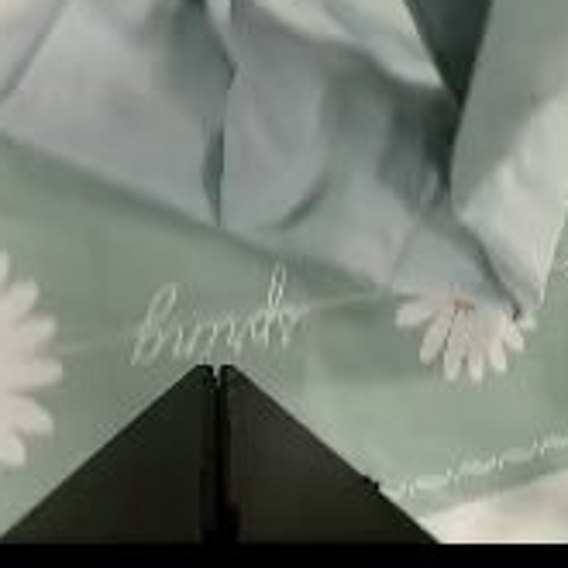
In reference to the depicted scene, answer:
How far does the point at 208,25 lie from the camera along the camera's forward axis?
436 mm

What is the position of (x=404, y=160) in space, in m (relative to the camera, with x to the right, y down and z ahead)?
(0.072, -0.074, 0.499)

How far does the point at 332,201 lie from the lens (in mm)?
469

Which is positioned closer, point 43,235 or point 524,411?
point 43,235

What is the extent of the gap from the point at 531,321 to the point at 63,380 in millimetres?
311

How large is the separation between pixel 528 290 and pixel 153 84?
0.919 ft

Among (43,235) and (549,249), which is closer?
(43,235)

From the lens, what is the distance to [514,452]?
0.53m

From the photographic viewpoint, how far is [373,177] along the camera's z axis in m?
0.49

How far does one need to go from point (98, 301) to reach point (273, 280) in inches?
3.91

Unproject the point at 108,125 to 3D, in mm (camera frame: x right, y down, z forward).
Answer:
(-86, -78, 402)

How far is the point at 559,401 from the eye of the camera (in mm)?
553

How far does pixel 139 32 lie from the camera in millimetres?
415

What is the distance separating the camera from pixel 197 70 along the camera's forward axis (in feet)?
1.41

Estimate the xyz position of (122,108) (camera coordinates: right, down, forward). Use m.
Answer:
(-0.081, -0.088, 0.407)

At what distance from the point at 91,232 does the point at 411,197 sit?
0.20 m

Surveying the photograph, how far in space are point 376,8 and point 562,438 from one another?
29.8 centimetres

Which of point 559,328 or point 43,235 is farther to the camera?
point 559,328

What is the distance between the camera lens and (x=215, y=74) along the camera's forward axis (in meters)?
0.44

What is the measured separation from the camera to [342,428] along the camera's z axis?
46.0cm

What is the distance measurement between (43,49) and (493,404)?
336mm
